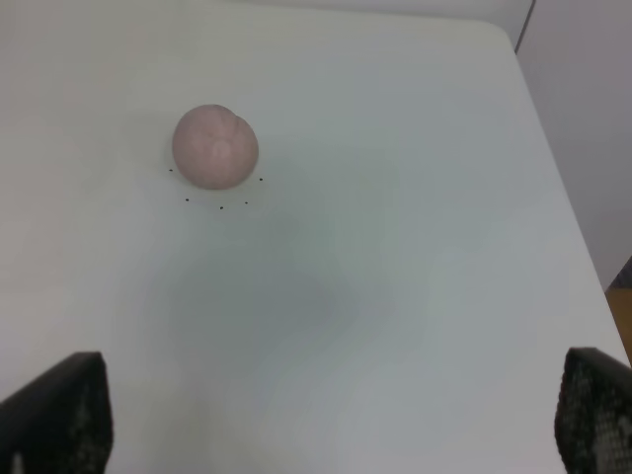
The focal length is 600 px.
camera depth of pixel [350, 132] (cm):
52
camera depth of pixel [477, 443] (cm):
35
camera depth of pixel [488, 91] (cm):
58
camera depth of pixel [459, 272] (cm):
43
camera depth of pixel [19, 291] (cm):
40
camera depth of pixel [95, 108] (cm):
52
spatial distance pixel [19, 291] to pixel [477, 443] (cm):
30
